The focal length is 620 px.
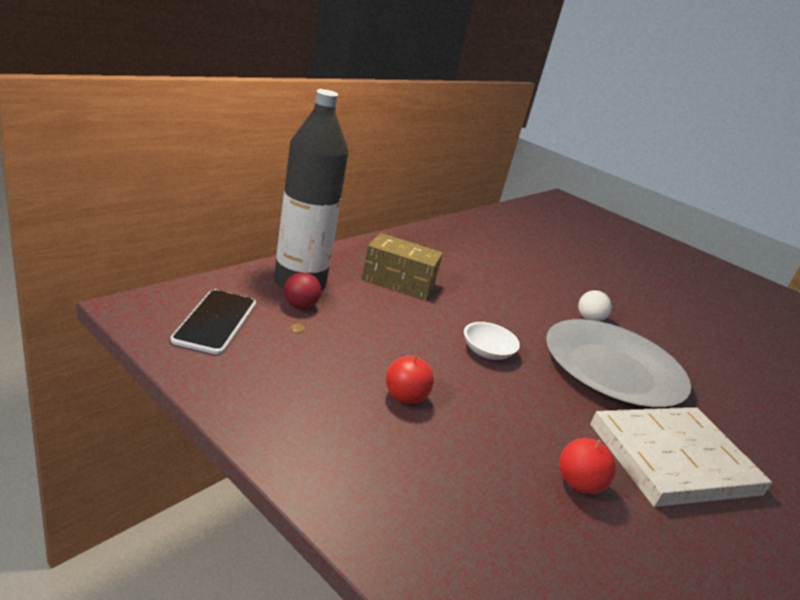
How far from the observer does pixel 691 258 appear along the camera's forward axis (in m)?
1.53

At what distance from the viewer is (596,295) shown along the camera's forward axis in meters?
1.09

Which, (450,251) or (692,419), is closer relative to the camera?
(692,419)

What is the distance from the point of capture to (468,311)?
1062 millimetres

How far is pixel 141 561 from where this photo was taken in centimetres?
136.0

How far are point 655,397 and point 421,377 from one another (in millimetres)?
389

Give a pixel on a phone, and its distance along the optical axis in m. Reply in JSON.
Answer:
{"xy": [214, 322], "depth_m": 0.865}

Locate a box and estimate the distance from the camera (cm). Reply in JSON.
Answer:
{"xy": [678, 456], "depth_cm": 79.1}

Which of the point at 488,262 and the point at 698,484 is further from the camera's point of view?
the point at 488,262

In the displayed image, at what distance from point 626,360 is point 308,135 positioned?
2.040ft

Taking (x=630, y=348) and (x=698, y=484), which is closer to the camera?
(x=698, y=484)

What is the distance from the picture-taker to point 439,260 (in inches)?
42.27

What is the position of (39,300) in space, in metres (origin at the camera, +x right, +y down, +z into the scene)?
(-0.587, 0.001, 1.005)

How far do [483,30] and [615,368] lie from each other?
4.90 metres

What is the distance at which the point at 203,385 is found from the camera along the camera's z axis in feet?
2.49

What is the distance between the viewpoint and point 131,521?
1.42 metres

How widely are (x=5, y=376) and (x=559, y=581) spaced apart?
172.4 centimetres

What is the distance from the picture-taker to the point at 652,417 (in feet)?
2.80

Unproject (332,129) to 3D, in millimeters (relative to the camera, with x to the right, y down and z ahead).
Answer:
(-97, -246, 891)
